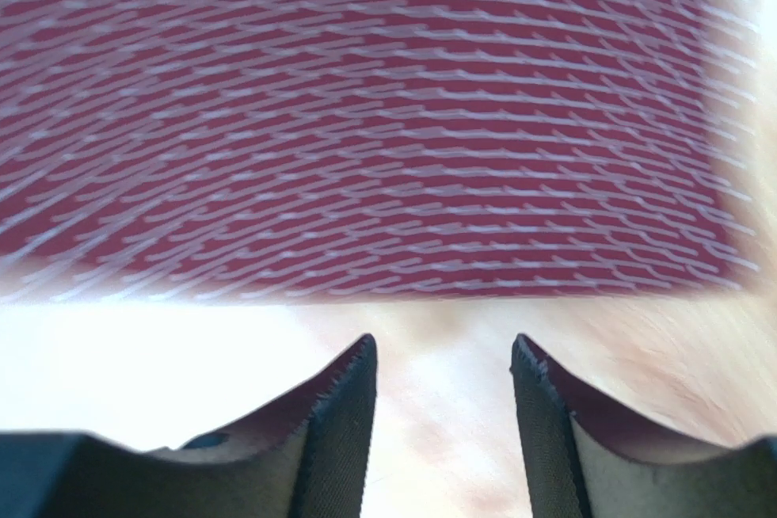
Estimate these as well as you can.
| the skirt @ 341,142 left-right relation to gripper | Left |
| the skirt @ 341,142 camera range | 23.7 cm |
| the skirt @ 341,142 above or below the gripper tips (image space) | Above |
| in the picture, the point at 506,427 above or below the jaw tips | Below |
